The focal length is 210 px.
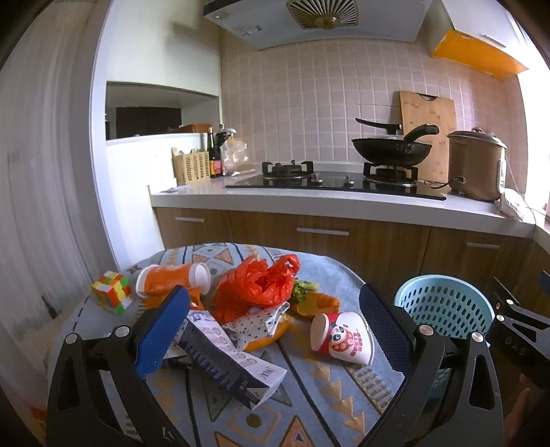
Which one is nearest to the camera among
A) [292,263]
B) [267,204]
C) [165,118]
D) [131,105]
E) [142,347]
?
[142,347]

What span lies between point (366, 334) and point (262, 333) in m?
0.135

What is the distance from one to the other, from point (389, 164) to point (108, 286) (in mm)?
829

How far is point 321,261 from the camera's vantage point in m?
0.432

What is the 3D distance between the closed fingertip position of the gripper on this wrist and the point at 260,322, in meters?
0.119

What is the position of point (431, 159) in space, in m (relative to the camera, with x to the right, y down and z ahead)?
(0.736, -0.322, 0.763)

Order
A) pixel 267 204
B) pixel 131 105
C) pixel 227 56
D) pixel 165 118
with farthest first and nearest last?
pixel 165 118
pixel 227 56
pixel 131 105
pixel 267 204

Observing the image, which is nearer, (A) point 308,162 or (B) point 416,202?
(B) point 416,202

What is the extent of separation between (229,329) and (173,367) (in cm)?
9.7

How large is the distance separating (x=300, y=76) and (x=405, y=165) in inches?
28.64

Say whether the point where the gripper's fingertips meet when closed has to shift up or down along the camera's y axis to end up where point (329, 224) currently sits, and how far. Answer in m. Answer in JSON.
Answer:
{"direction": "up", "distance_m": 0.045}

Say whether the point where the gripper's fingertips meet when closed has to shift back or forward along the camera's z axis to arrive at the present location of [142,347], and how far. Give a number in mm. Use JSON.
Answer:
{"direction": "back", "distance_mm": 72}

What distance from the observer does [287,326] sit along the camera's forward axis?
267 mm

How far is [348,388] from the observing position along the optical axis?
0.592 ft

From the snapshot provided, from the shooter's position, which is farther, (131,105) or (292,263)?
(131,105)

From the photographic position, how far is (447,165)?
73.2 cm

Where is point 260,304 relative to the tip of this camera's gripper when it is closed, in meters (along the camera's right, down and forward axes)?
(-0.019, 0.058, 0.114)

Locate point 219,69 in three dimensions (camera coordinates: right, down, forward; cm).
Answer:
(-35.2, -97.9, 100.7)

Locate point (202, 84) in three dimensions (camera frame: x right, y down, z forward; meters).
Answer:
(-0.410, -0.799, 0.928)

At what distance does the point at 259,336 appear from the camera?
214mm

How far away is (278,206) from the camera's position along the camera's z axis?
57.3 centimetres

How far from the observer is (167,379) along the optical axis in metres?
0.187

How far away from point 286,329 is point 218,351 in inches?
4.69

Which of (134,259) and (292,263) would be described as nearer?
(292,263)

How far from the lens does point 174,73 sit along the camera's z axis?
28.83 inches

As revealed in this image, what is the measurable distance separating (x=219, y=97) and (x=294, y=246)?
41.26 inches

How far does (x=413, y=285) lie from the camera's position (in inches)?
16.47
